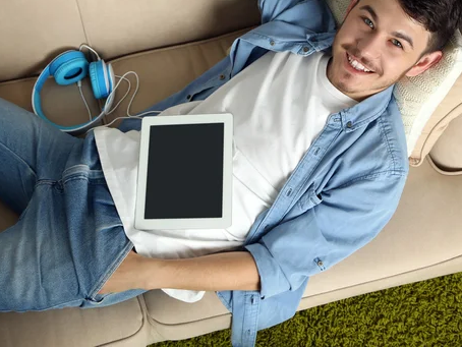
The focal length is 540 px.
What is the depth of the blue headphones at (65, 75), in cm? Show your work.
Edges: (96, 51), (38, 116)
Real span ≈ 23.9 cm
Span in pixels = sqrt((96 - 38)^2 + (116 - 51)^2) = 87 px
Depth = focal length * real span / span in pixels = 540 * 23.9 / 87 = 148.3 cm
